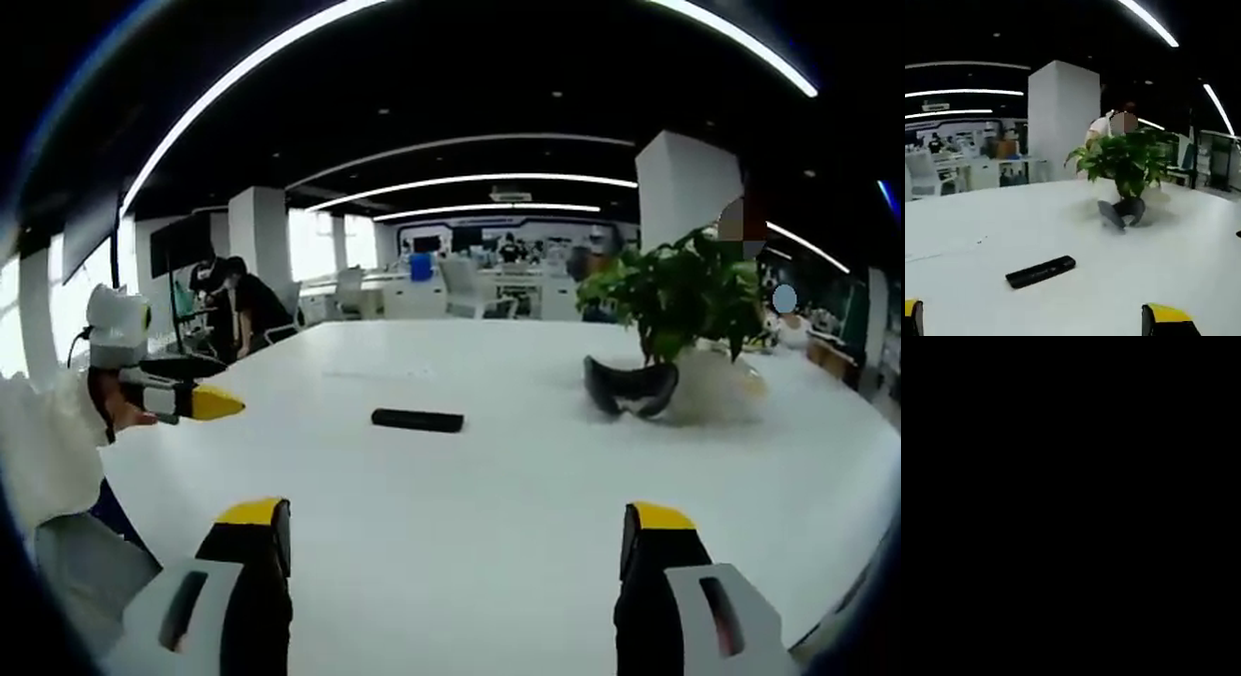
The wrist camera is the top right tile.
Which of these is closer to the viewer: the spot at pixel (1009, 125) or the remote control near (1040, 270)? The remote control near (1040, 270).
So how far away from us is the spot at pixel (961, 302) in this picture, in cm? About 23.6 centimetres.
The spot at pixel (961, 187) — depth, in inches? About 92.1 inches.
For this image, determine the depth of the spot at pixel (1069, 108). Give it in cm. About 293.8 centimetres.
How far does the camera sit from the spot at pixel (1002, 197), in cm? About 88.0 centimetres.
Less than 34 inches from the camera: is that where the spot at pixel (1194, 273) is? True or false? True.
